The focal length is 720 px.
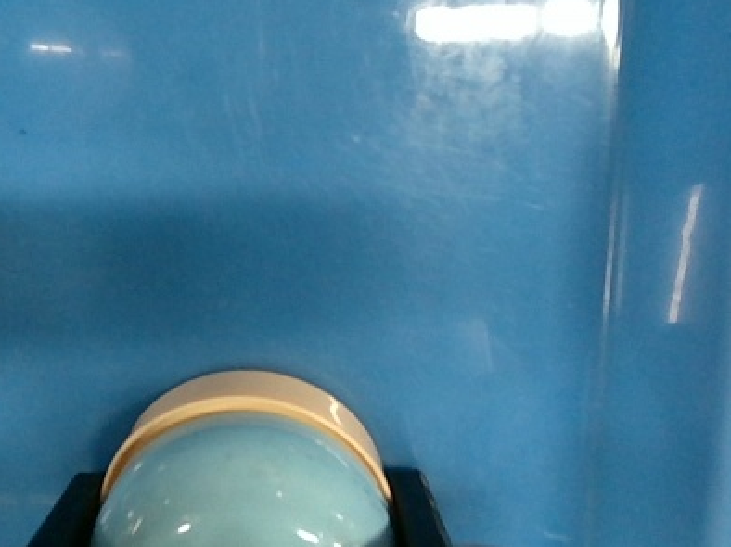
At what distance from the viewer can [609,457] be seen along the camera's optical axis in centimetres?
15.4

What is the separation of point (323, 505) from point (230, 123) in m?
0.075

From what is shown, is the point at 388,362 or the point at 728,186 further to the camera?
the point at 388,362

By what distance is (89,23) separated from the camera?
0.135 m

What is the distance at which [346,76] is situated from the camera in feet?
0.461

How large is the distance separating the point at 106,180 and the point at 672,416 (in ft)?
0.386

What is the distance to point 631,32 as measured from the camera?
140mm

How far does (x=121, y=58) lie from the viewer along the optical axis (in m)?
0.137

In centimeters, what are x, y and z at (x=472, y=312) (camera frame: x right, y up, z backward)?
(2.2, -0.8, -15.1)

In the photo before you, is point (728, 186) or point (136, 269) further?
point (136, 269)

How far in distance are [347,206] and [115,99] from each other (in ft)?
0.169

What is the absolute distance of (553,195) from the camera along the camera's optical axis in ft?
0.483

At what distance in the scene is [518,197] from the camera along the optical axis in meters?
0.147

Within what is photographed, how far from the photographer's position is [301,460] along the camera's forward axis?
0.425ft

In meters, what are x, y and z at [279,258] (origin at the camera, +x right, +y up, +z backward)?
(-0.018, 0.003, -0.147)

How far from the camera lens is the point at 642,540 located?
0.481ft

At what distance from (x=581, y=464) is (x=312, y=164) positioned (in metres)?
0.085

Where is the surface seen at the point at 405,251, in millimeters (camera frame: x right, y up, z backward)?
(8, 5, -148)

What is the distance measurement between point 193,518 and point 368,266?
5.9 centimetres

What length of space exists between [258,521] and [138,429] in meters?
0.036
